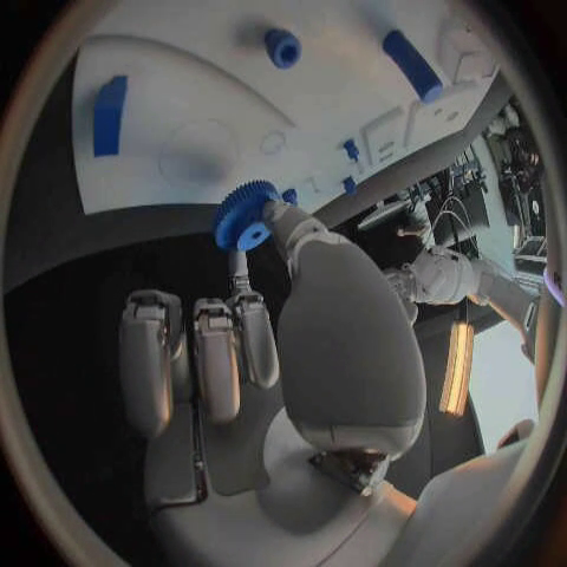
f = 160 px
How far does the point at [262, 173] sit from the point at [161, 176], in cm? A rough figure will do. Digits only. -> 10
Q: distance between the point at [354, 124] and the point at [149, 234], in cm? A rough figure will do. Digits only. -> 26
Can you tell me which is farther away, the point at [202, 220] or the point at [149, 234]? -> point at [202, 220]
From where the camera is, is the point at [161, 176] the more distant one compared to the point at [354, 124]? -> no
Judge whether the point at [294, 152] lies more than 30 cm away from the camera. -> no
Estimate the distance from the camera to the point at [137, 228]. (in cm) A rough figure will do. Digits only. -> 14
